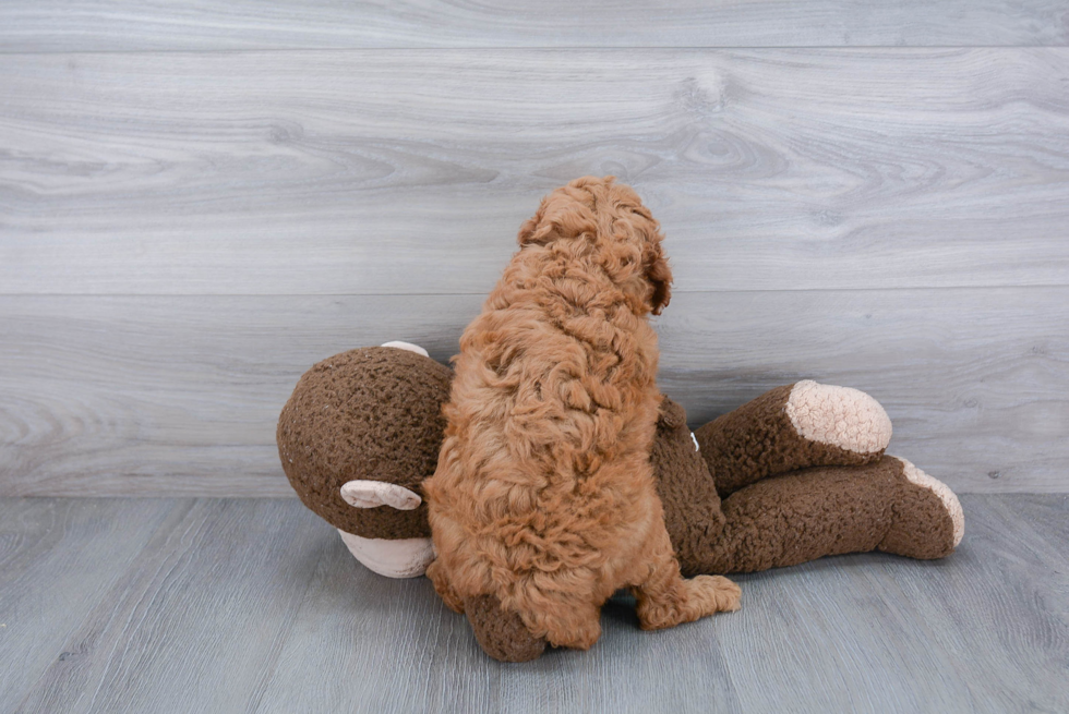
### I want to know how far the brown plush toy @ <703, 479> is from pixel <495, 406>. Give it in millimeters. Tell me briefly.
About 182 mm apart.

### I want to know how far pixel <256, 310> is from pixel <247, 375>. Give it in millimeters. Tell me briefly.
About 54 mm apart.

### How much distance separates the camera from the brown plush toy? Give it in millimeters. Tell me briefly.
Close to 610 mm.

